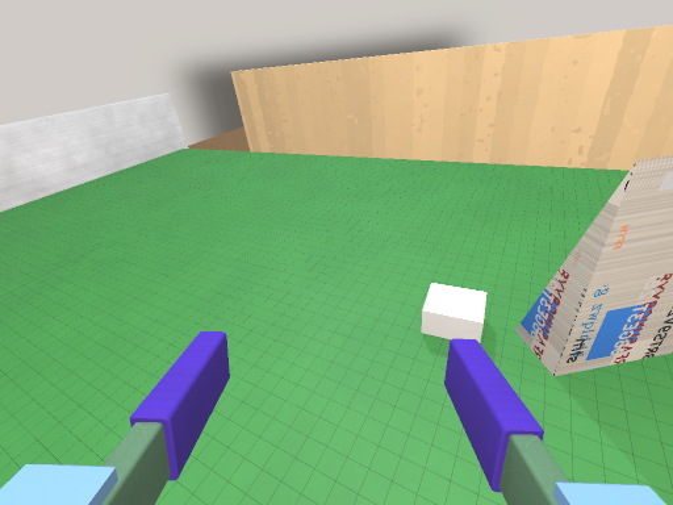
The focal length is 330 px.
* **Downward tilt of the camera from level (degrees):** 32°
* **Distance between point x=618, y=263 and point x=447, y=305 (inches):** 3.0 inches
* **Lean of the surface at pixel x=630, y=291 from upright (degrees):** 0°
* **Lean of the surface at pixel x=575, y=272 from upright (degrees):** 0°
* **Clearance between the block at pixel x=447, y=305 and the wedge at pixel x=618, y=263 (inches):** 0.7 inches
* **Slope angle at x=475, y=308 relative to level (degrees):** 0°
